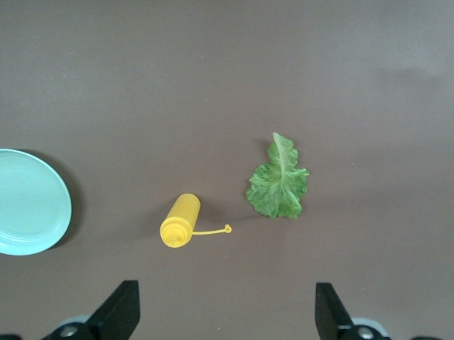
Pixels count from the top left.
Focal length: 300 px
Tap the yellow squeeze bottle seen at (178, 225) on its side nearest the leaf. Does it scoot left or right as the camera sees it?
left

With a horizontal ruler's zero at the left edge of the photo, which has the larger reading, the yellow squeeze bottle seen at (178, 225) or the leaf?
the leaf

